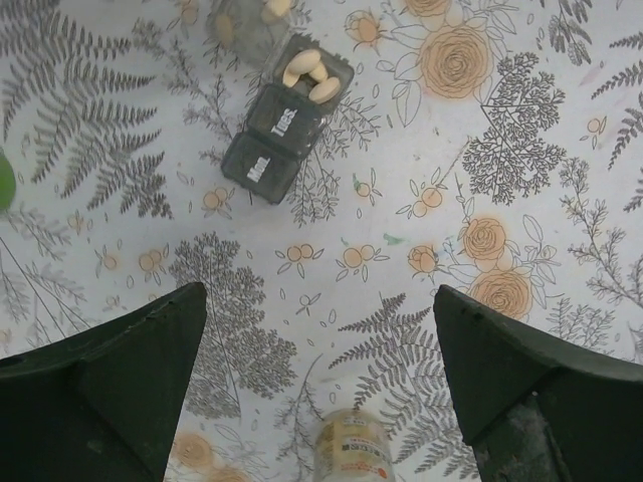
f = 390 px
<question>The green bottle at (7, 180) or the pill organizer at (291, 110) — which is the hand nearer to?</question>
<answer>the pill organizer</answer>
